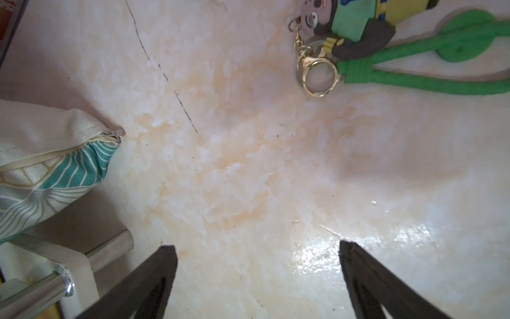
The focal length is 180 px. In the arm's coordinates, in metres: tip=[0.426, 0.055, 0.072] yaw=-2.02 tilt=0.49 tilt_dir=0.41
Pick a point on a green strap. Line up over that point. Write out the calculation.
Green strap: at (359, 71)
Where the gripper would land: (284, 210)
Error right in the picture ≈ 0.046 m
Error up in the picture ≈ 0.096 m
Picture right, in the arm's axes = (cos(yaw), sin(yaw)) = (cos(-2.02), sin(-2.02)) = (-0.434, -0.901)
Picture up, in the arm's axes = (-sin(yaw), cos(yaw)) = (0.901, -0.434)
Move = error right · picture right + error up · picture up = 0.046 · (-0.434, -0.901) + 0.096 · (0.901, -0.434) = (0.067, -0.083) m
New position = tip + move = (0.426, 0.055) + (0.067, -0.083) = (0.493, -0.028) m
Distance to move = √(0.067² + (-0.083)²) = 0.107 m
Lined up already (within 0.02 m)? 0.107 ≥ 0.02, so no
